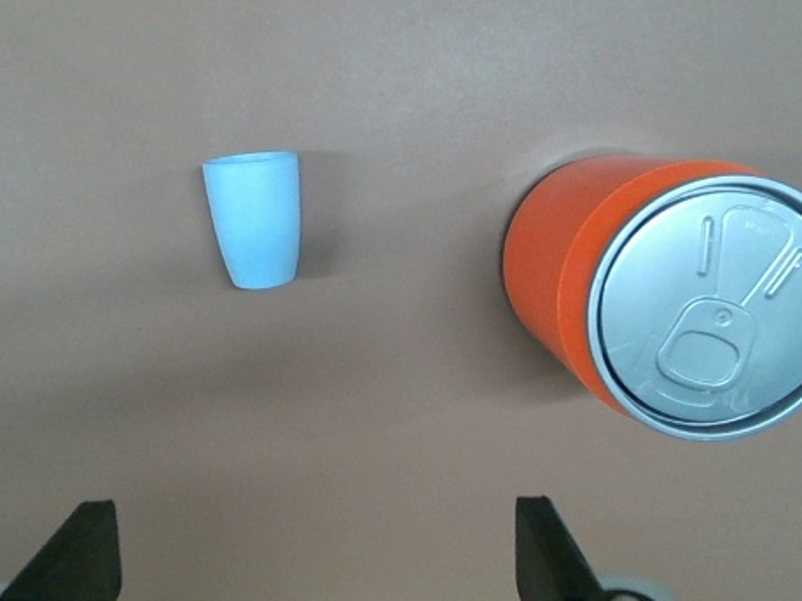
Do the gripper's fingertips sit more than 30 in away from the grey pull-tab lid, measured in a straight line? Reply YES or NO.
NO
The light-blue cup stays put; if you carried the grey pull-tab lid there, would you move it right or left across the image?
Left
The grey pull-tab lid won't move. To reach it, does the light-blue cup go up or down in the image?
Down
